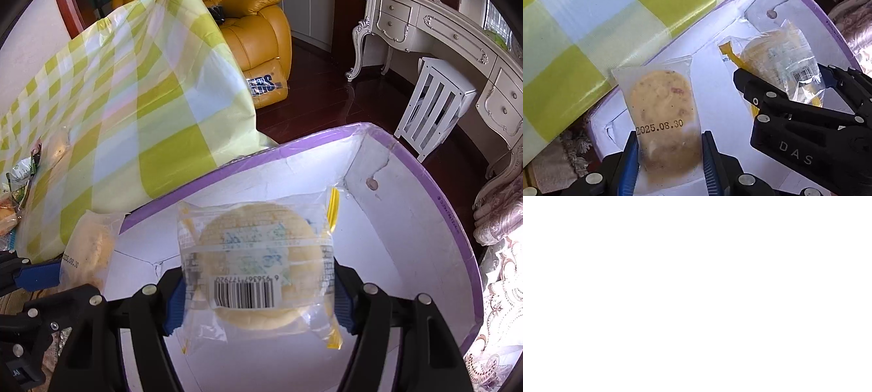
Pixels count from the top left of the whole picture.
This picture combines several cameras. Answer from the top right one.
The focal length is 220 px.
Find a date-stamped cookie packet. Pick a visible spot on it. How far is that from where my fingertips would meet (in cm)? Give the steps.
Where the fingertips would meet: pixel (670, 141), depth ~ 13.1 cm
Date-stamped cookie packet: pixel (662, 118), depth ~ 11.9 cm
Ahead = object depth - fingertip depth = 11.9 - 13.1 = -1.2 cm
Right of the fingertips ~ -0.5 cm
Down from the fingertips ~ -1.6 cm
Total distance = sqrt(ahead**2 + right**2 + down**2) = sqrt((-1.2)**2 + (-0.5)**2 + (-1.6)**2) = 2.1 cm
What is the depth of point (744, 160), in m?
0.271
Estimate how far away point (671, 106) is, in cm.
12.2
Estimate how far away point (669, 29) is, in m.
0.157
